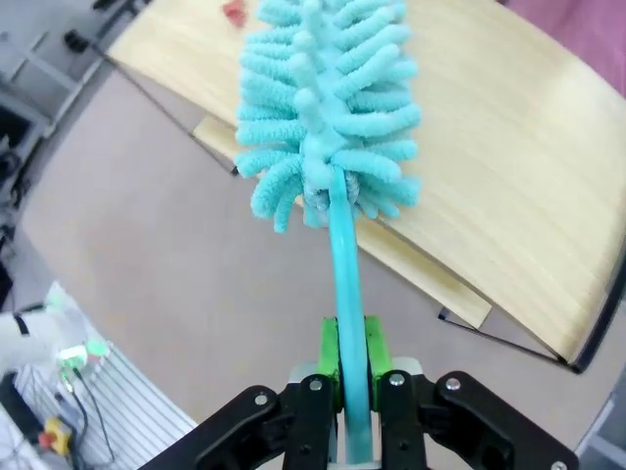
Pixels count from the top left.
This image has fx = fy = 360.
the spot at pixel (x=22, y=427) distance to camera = 621 mm
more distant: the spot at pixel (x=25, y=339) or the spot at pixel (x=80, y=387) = The spot at pixel (x=80, y=387)
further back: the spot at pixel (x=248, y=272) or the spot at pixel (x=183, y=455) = The spot at pixel (x=248, y=272)
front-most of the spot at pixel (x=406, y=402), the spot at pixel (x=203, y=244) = The spot at pixel (x=406, y=402)
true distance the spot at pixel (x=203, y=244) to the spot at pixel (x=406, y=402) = 483 mm
